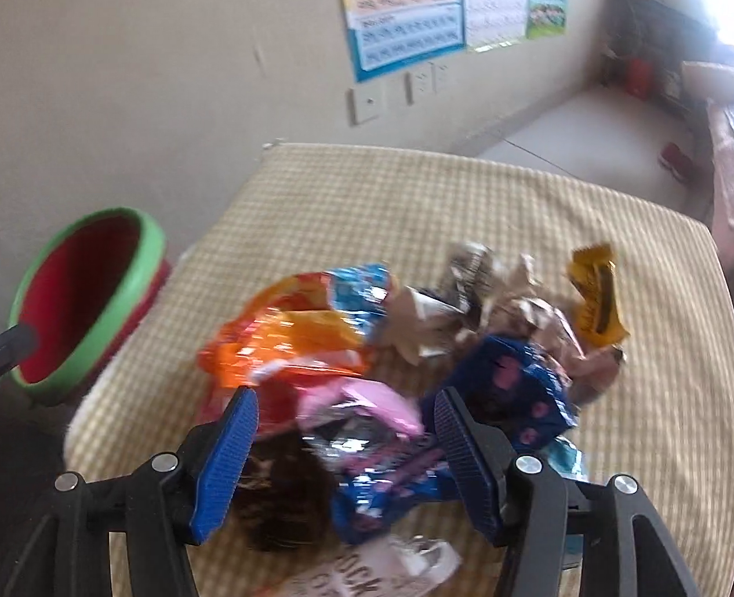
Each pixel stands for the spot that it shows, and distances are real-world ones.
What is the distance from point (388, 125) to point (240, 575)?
862 mm

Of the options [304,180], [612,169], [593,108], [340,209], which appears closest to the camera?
[340,209]

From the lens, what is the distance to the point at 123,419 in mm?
217

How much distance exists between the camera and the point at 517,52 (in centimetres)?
92.5

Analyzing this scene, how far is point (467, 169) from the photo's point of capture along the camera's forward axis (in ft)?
1.111

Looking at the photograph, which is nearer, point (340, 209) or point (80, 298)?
point (340, 209)

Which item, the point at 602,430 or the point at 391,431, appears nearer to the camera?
the point at 391,431

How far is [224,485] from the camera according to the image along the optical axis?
0.246 feet

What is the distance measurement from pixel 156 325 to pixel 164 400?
74mm

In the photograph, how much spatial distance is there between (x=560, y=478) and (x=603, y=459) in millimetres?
162

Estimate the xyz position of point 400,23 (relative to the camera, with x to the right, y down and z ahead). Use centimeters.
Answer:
(8.4, -59.9, 60.6)

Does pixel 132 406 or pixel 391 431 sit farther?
pixel 132 406

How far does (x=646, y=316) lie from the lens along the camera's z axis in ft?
0.731

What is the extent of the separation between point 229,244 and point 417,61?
69.4cm

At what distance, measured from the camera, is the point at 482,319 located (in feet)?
0.656

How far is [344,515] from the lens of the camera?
139 mm

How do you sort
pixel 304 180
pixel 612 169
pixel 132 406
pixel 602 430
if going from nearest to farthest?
pixel 602 430 < pixel 132 406 < pixel 304 180 < pixel 612 169

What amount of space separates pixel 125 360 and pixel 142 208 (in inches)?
14.63

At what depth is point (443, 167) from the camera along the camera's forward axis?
0.344 meters

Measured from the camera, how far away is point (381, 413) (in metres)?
0.141

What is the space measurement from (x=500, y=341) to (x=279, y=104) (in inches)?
23.39

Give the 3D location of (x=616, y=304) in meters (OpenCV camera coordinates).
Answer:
(0.165, 0.003, 0.193)

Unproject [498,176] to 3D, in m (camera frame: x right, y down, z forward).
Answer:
(0.134, -0.123, 0.330)
